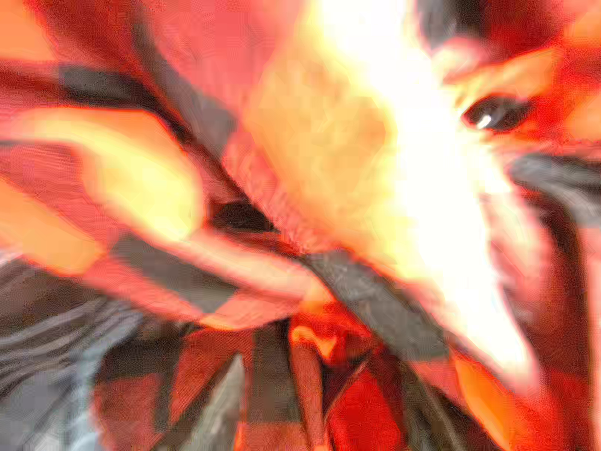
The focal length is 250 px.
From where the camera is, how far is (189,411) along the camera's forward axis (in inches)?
2.71

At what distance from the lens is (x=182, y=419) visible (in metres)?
0.067

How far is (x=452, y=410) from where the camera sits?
0.209ft

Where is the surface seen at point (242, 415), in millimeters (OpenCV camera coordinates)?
(-24, 74, 107)

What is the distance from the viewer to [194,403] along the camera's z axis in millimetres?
71

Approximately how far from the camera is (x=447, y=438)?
0.197ft

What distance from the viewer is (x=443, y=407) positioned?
65 millimetres

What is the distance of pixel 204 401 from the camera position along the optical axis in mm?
71

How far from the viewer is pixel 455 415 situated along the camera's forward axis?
0.062 metres

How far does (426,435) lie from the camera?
0.075 metres
